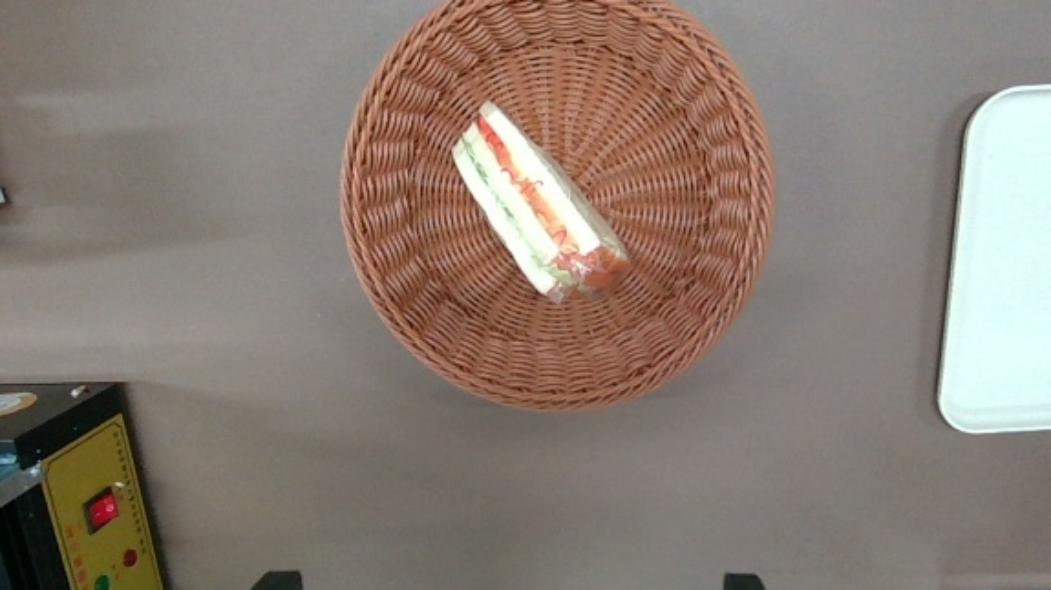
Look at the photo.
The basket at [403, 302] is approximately 29.0 centimetres in width.
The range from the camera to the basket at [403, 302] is 51.2 centimetres.
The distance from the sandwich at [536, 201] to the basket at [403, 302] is 13.8 centimetres.
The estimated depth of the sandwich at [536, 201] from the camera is 43.5 centimetres.
